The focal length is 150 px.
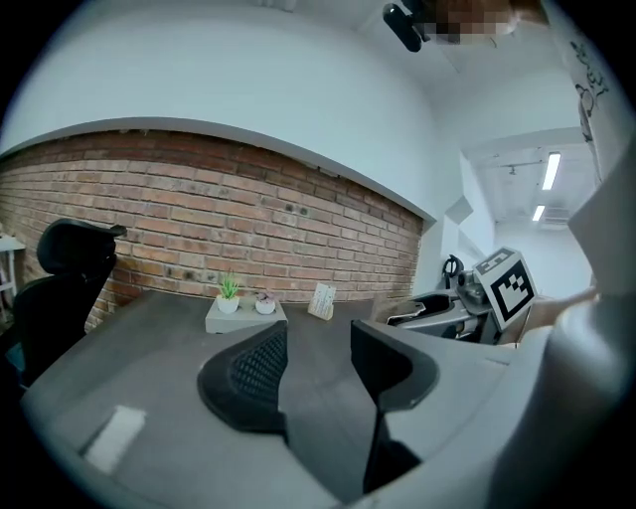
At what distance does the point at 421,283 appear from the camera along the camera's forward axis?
108.6 centimetres

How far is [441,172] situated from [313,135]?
3.761 ft

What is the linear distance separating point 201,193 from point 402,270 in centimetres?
130.8

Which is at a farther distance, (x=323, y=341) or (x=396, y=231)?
(x=396, y=231)

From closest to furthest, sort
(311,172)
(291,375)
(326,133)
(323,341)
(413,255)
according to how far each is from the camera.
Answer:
(291,375) → (323,341) → (326,133) → (311,172) → (413,255)

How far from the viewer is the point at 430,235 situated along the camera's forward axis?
1066 mm

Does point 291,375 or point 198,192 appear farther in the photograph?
point 198,192

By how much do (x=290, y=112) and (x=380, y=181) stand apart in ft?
1.727

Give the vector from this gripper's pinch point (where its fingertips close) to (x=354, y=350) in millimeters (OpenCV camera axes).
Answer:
(16, 12, -21)

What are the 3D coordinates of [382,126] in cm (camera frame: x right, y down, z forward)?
(37.1, -73.6, 69.3)

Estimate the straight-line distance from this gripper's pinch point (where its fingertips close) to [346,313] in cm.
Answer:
62.2

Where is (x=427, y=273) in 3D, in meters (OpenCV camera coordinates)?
(0.878, 0.177, 1.055)

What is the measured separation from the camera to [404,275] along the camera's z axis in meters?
1.077

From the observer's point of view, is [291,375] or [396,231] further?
[396,231]

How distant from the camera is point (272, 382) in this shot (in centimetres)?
7.1

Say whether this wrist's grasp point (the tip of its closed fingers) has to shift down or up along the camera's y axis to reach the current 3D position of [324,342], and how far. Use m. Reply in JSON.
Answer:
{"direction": "down", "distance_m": 0.226}

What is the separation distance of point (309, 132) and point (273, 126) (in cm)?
14.7

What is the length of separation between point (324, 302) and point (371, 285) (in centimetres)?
44.1

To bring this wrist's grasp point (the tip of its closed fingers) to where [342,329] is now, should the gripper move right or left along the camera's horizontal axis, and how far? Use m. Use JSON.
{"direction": "right", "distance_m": 0.079}

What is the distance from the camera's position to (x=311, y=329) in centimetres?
49.1

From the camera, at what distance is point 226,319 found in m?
0.361

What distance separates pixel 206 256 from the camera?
1.727 ft

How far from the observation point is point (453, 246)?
1068 mm

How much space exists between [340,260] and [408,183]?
65.6 centimetres

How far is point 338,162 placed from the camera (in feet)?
1.943

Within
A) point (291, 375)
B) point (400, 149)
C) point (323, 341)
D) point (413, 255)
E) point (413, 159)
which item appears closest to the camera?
point (291, 375)

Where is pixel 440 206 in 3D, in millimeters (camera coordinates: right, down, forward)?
(970, -365, 980)
